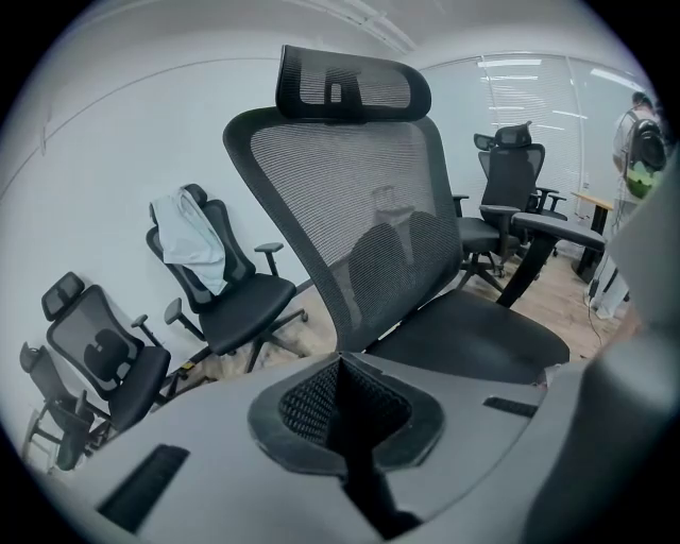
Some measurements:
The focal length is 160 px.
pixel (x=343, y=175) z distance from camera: 0.260m
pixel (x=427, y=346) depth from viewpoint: 0.367m
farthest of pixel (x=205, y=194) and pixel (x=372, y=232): Pixel (x=205, y=194)
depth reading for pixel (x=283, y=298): 0.749m
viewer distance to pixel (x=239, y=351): 1.023m
